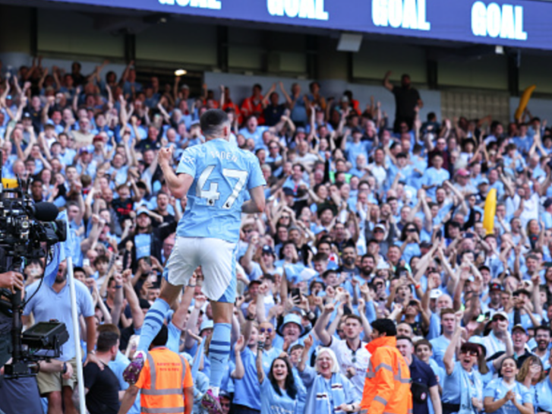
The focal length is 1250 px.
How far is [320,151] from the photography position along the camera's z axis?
74.5 ft

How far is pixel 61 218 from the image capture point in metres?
9.76

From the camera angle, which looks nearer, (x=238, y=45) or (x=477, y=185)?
(x=477, y=185)

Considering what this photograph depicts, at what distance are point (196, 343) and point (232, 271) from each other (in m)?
5.06

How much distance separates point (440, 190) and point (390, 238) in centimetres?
199

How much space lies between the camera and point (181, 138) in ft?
70.6

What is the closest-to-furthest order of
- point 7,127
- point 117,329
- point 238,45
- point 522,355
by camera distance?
point 117,329 < point 522,355 < point 7,127 < point 238,45

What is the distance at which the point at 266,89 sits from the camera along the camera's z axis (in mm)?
27600

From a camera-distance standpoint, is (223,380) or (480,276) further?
(480,276)

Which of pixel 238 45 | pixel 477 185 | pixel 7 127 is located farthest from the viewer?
pixel 238 45

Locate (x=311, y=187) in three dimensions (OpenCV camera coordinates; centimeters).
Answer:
(59, -33, 2061)

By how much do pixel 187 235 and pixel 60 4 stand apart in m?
13.8

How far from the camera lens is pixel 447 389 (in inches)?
627

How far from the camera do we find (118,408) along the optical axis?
13.2m

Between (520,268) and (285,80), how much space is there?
31.2ft

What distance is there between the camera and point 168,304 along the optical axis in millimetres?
9736

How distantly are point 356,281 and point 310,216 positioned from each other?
101 inches

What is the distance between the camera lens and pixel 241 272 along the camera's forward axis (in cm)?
1648

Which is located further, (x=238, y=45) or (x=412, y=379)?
(x=238, y=45)

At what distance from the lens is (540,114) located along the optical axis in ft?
102

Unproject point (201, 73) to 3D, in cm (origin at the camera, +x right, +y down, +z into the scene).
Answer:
(-162, -291, 2719)

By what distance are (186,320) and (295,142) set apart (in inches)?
345

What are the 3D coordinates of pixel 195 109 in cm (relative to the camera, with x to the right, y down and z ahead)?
(-151, -182, 2337)
